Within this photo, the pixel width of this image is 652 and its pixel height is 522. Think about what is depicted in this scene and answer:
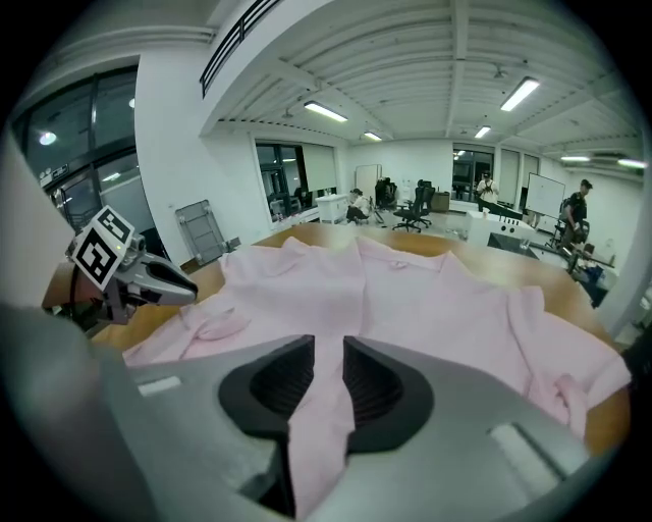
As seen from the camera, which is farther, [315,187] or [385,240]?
[315,187]

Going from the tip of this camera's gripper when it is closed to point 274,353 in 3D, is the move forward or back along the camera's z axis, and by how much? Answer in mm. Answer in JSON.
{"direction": "back", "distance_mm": 30}

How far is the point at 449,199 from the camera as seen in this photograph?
13.818 ft

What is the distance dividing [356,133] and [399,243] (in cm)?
585.4

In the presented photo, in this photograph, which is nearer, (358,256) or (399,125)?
(358,256)

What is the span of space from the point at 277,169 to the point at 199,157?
214.0 cm

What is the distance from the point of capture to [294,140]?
3633 millimetres

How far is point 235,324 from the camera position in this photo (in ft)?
0.672

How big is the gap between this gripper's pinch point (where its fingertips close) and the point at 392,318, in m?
0.125

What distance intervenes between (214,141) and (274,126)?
5.233ft

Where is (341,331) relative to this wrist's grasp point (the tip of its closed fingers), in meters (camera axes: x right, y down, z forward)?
(0.025, 0.035, 0.075)

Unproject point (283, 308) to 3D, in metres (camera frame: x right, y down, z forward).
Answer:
(-0.068, 0.074, 0.230)

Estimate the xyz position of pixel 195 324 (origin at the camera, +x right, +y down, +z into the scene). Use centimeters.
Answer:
(-21.0, 10.0, 18.8)

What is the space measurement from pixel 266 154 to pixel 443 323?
4.740 m

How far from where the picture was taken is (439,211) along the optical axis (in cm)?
452.7

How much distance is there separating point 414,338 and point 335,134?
241.29 inches

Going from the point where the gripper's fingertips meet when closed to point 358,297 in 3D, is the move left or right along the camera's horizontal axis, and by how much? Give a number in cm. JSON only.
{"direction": "right", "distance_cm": 5.5}

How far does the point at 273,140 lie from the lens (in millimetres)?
3278

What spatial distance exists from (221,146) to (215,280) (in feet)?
11.748

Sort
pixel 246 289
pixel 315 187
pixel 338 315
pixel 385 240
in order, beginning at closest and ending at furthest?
pixel 338 315
pixel 246 289
pixel 385 240
pixel 315 187

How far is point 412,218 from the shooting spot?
312.1cm

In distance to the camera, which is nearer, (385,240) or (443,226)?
(385,240)

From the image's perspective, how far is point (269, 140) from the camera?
10.484 ft

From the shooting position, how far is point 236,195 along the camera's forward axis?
2.863m

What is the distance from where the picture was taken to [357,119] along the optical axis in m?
3.187

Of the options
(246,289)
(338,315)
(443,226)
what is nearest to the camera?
(338,315)

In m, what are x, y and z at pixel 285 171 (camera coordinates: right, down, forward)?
(-1.216, -2.621, 4.038)
